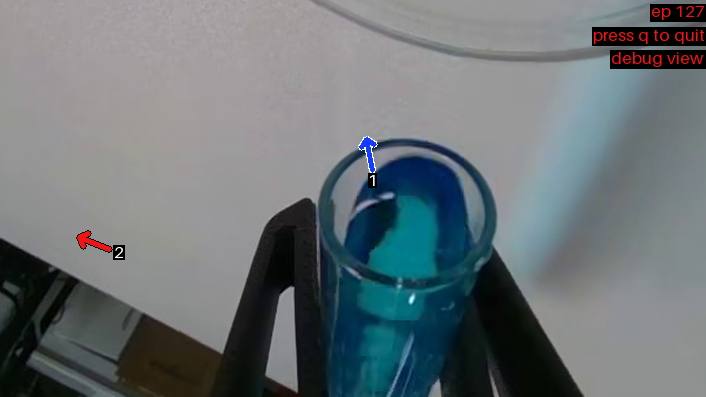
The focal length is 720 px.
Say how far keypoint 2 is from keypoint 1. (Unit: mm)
Around 234 millimetres.
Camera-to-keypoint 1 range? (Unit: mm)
Around 208 millimetres.
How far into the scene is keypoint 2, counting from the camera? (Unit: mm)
Around 382 millimetres.
